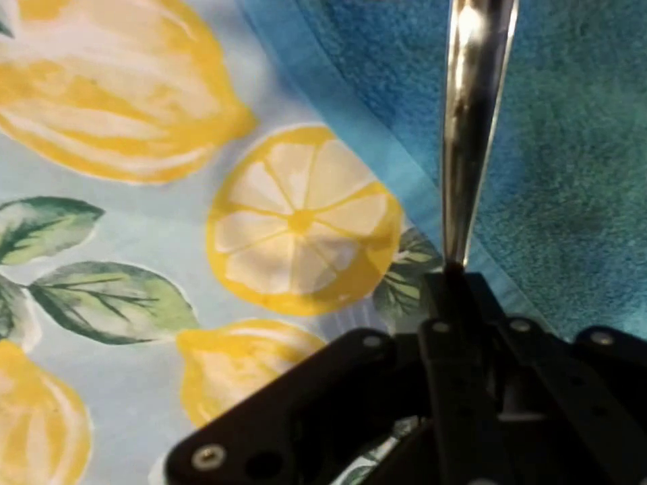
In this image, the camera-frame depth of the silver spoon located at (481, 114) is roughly 13.1 cm.
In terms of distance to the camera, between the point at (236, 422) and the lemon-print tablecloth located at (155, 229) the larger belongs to the lemon-print tablecloth located at (155, 229).
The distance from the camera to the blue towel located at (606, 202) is 19.4 cm.
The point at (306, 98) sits 16.9 cm from the camera.
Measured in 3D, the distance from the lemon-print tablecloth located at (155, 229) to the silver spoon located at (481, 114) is 12.4 cm.
